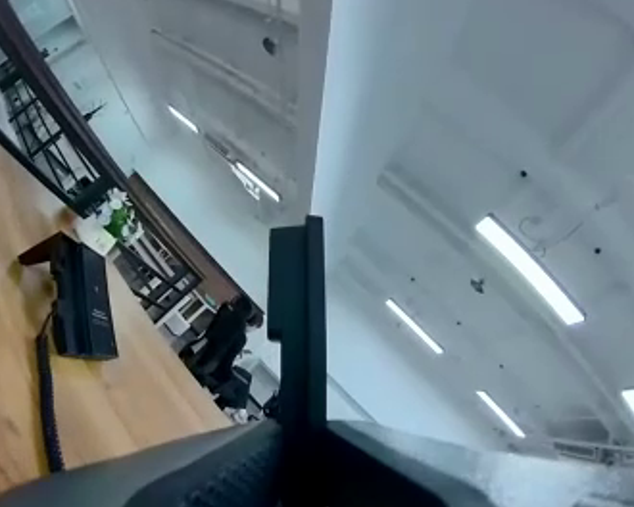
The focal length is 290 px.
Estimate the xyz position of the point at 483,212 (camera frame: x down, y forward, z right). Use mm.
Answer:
(-486, 3128, 1905)

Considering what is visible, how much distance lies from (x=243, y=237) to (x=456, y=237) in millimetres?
3929

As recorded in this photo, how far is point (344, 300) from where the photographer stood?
18.327 ft

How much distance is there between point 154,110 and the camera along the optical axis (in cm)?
614.9

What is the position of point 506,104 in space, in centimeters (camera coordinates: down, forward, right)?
(-135.0, 226.6, 171.4)

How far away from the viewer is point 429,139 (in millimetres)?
3075

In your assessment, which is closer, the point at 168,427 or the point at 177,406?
the point at 168,427

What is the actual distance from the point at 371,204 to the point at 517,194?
6.626 ft

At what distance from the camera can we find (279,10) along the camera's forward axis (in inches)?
118.04

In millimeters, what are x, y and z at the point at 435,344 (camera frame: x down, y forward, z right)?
(1389, 4231, 1840)

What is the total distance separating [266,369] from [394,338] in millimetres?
2522

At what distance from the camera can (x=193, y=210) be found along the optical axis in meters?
5.729

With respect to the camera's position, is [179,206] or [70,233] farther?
[179,206]

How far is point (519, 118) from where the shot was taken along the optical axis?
2.249 m

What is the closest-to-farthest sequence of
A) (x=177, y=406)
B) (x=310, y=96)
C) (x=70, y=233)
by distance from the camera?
(x=177, y=406) → (x=70, y=233) → (x=310, y=96)

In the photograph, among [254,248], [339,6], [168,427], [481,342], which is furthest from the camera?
[254,248]

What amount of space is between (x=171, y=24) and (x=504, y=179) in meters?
6.499

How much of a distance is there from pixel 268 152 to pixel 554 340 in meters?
5.485

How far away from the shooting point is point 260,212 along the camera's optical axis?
599.4cm

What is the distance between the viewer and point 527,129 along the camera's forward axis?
7.412 feet

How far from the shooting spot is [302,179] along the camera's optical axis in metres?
2.576

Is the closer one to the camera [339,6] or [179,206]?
[339,6]

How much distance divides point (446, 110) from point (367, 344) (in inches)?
162.73
